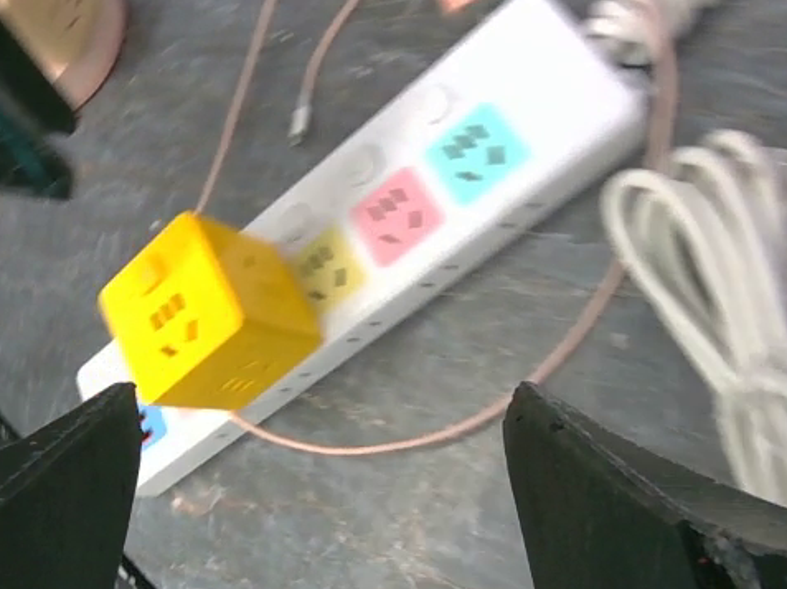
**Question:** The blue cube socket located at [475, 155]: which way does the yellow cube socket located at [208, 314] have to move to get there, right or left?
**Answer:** Right.

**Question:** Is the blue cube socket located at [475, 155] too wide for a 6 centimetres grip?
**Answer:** No.

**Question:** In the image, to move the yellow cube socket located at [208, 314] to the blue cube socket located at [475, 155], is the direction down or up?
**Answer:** Up.

